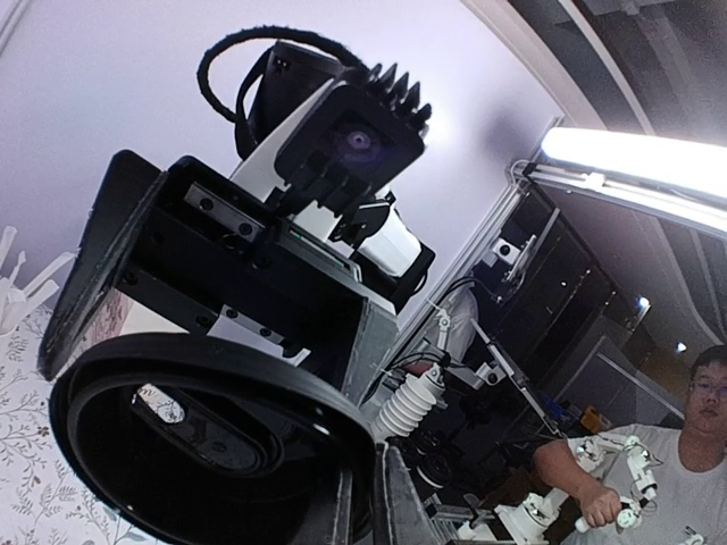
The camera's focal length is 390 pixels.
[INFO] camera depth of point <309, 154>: 125 millimeters
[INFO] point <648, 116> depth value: 1805 millimeters
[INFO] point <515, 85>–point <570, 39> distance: 1867 millimeters
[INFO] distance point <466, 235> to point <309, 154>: 701 millimeters
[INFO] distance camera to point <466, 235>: 783 millimeters
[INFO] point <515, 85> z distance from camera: 704 millimeters
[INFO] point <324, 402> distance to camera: 71 millimeters
